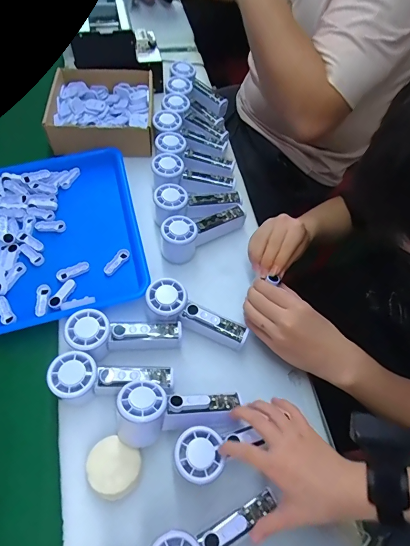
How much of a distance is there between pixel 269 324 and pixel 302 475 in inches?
6.83

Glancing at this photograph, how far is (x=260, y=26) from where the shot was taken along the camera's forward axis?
1.831ft

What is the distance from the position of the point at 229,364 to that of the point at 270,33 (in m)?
0.51

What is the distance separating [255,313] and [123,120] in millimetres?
499

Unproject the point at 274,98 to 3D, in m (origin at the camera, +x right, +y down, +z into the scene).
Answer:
(0.122, -0.306, 0.628)

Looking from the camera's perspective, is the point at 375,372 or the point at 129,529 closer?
the point at 129,529

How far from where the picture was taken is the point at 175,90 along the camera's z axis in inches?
29.67

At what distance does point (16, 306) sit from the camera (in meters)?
0.54

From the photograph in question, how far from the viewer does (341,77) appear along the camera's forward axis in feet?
1.89

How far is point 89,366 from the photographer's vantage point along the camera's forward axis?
451mm

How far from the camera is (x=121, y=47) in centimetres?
73.9

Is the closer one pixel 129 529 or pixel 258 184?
pixel 129 529

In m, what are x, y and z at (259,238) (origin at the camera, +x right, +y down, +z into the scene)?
(0.082, -0.053, 0.546)

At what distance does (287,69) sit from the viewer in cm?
57.3

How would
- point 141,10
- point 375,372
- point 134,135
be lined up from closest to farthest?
1. point 375,372
2. point 134,135
3. point 141,10

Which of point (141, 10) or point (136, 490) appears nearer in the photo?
point (136, 490)

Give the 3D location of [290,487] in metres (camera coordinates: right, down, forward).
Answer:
(0.085, 0.215, 0.360)

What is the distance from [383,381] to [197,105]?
62.0 cm

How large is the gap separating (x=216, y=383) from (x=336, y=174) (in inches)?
23.26

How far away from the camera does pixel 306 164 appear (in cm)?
83.5

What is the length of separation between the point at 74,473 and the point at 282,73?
649 mm

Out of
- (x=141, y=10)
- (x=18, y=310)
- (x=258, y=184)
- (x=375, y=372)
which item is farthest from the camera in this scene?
(x=141, y=10)

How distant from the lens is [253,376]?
1.687ft
